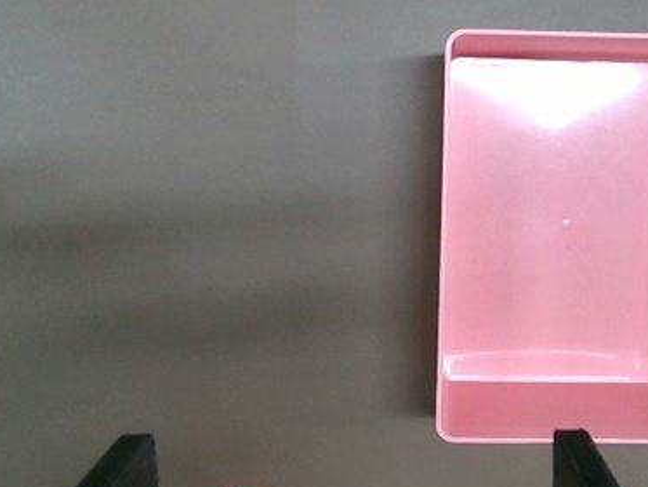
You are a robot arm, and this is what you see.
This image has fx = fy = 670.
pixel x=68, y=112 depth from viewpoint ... 62.8 centimeters
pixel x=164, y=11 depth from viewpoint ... 60.1 centimeters
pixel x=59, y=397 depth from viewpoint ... 68.3 centimeters
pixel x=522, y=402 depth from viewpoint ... 59.1 centimeters
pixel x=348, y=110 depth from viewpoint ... 59.9 centimeters
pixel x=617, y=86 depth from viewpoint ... 56.6 centimeters
